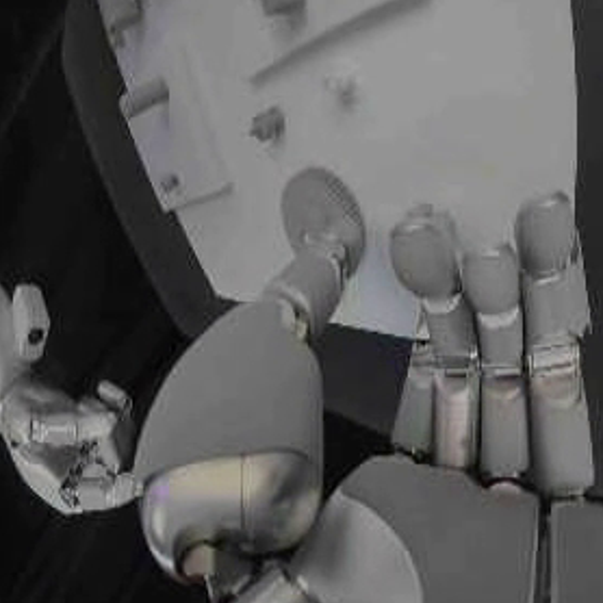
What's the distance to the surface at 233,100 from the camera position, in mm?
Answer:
Close to 186 millimeters.
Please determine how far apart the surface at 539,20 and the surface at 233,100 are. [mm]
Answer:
It comes to 182 millimeters.
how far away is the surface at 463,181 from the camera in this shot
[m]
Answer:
Looks like 0.117 meters.
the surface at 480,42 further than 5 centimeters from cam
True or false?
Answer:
True.
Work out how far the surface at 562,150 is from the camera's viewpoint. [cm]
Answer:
7.9 centimeters.
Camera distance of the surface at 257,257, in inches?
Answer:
Around 10.8 inches.
